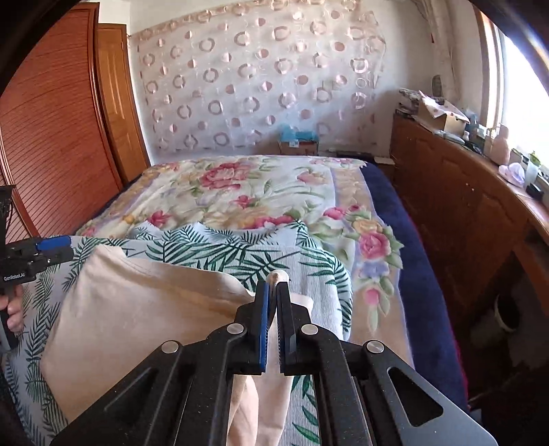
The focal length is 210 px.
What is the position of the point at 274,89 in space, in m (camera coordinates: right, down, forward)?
(0.016, -1.213, 1.489)

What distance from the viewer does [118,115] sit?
1.302 metres

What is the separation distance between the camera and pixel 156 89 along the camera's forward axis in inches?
57.30

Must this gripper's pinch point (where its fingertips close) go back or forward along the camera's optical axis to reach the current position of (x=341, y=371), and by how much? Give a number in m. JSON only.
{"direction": "back", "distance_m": 0.072}

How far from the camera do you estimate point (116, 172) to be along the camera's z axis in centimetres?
104.4

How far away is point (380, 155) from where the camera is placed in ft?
5.699

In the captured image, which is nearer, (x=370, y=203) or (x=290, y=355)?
(x=290, y=355)

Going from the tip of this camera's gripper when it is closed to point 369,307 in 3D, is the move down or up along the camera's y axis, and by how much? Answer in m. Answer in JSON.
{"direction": "down", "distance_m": 0.162}

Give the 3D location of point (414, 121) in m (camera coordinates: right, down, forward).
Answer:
(1.041, -0.825, 1.138)

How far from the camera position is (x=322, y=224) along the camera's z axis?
0.788 meters

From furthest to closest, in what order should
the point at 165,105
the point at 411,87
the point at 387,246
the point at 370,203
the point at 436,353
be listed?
the point at 165,105
the point at 411,87
the point at 370,203
the point at 387,246
the point at 436,353

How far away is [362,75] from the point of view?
1273 mm

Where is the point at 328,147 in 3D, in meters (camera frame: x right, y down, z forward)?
(0.500, -0.782, 1.760)

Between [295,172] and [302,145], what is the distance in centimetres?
61.2

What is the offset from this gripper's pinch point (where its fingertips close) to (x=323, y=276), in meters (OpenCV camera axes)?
(0.075, 0.028, 0.180)

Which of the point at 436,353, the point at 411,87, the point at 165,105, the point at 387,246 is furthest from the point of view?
the point at 165,105

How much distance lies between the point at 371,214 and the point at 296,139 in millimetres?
1070

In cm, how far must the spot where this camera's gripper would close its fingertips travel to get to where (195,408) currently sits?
9.0

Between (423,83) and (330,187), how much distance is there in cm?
156.2

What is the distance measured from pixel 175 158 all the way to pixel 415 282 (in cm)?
226.1

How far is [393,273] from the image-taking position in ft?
1.906

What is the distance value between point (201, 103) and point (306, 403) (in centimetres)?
208.2

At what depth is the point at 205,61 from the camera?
1.310 meters

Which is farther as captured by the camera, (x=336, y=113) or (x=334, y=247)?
(x=336, y=113)

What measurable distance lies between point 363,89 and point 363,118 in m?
0.270

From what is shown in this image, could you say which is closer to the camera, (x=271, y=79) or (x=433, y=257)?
(x=433, y=257)

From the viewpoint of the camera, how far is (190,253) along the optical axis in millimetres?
345
